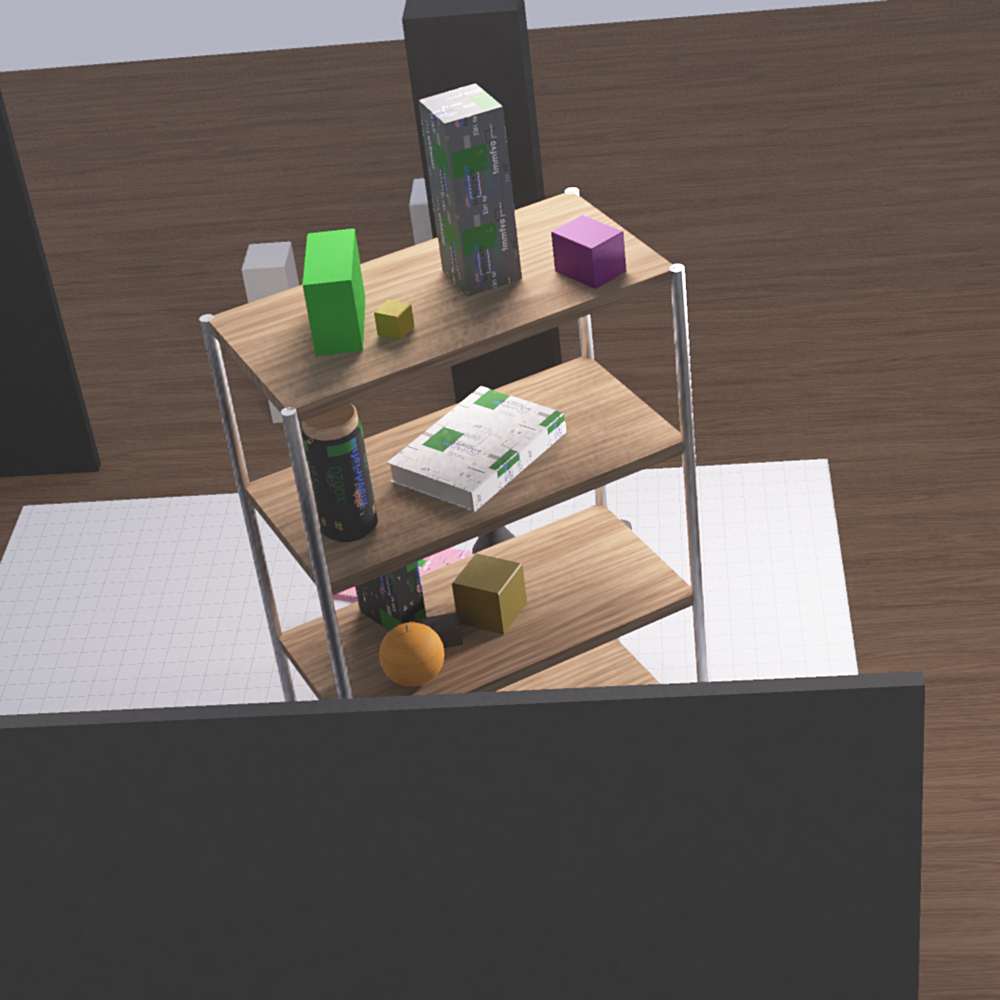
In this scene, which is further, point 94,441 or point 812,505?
point 94,441

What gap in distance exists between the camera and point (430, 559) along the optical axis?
2.968m

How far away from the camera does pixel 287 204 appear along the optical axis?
6.042 m

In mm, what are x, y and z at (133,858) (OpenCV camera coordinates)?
(-381, 373, 2116)

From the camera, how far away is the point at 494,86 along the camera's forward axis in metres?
4.256

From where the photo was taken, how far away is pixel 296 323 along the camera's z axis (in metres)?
2.201

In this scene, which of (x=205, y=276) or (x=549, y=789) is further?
(x=205, y=276)

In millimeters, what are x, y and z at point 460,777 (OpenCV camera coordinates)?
(-39, 276, 2025)

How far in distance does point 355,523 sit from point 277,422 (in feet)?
9.436

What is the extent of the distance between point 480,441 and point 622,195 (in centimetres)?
364.0

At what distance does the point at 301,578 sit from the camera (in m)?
2.985

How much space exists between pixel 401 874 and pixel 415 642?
1.073 ft

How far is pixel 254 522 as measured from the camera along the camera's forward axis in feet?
7.830

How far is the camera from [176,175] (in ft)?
20.607

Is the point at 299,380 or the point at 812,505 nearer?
the point at 299,380

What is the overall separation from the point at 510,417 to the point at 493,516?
159mm

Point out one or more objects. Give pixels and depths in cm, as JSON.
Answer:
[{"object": "book", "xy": [477, 448], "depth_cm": 232.4}]

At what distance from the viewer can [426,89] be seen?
426.8 cm
